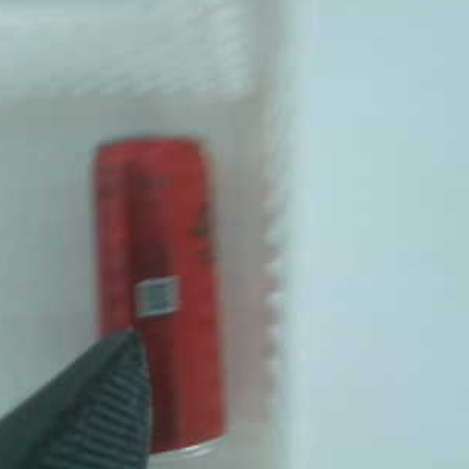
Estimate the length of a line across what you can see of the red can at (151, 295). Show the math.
Physical size ≈ 4.9 cm
Opposite edges: (98, 299), (216, 291)
Size in pixels = √((216 − 98)² + (299 − 291)²) = 118 px
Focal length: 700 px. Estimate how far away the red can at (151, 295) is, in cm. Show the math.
Depth = focal length × physical size / size in pixels = 700 × 4.9 / 118 = 29.1 cm
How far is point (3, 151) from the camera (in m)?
0.354
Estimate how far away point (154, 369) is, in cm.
27.8
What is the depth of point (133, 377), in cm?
10.8
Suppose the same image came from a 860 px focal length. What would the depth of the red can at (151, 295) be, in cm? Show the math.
Depth = focal length × physical size / size in pixels = 860 × 4.9 / 118 = 35.7 cm
